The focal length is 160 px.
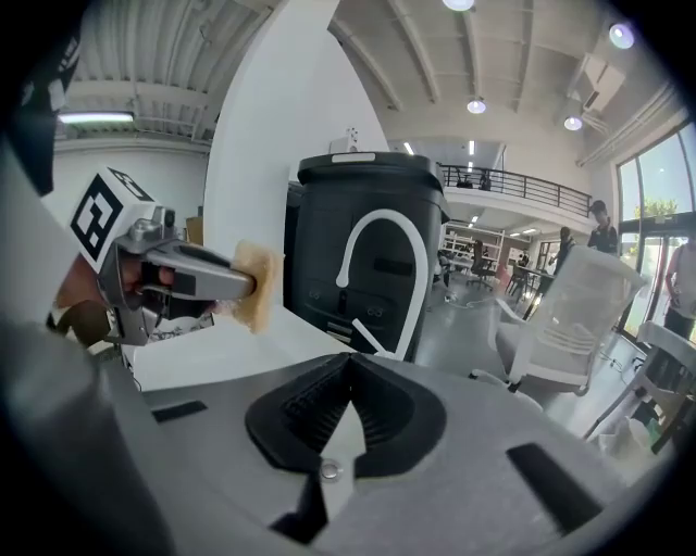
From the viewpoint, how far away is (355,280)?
1.769 ft

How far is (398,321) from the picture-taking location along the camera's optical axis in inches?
20.60

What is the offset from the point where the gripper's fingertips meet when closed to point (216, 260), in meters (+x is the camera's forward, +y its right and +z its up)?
(0.049, -0.150, 0.067)

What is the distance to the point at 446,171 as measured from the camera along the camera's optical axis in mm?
4854

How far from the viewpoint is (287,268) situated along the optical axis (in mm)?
659

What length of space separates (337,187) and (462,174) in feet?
21.39

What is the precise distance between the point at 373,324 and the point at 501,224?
6645 millimetres

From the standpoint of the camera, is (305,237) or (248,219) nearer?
(248,219)

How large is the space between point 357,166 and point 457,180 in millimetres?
6333

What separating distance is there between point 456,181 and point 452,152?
1.10m

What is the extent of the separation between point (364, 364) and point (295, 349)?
390mm

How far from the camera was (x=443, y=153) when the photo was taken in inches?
183.99

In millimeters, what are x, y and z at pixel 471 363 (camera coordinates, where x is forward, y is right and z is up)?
(1248, 1142, -879)

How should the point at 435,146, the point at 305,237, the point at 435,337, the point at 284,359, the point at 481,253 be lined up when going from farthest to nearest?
1. the point at 435,146
2. the point at 481,253
3. the point at 435,337
4. the point at 305,237
5. the point at 284,359

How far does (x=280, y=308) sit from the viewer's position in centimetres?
55.8

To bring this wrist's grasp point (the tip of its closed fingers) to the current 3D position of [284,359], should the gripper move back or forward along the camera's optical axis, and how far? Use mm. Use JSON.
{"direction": "forward", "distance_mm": 269}

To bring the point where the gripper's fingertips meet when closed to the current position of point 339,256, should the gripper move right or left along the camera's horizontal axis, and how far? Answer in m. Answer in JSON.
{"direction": "left", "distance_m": 0.037}

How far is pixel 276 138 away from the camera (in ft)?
1.38

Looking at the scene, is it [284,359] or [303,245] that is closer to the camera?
[284,359]

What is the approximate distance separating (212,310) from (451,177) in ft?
22.71

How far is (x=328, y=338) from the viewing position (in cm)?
43.8

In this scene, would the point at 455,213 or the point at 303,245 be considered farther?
the point at 455,213

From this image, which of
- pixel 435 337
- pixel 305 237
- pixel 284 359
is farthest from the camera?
pixel 435 337

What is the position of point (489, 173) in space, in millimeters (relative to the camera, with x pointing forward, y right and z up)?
(4155, 4779, 3472)

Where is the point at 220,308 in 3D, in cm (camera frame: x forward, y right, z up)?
(14.4, -14.2, -3.9)

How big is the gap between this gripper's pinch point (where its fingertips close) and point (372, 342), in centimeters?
17.4

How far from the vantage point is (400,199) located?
1.485 ft
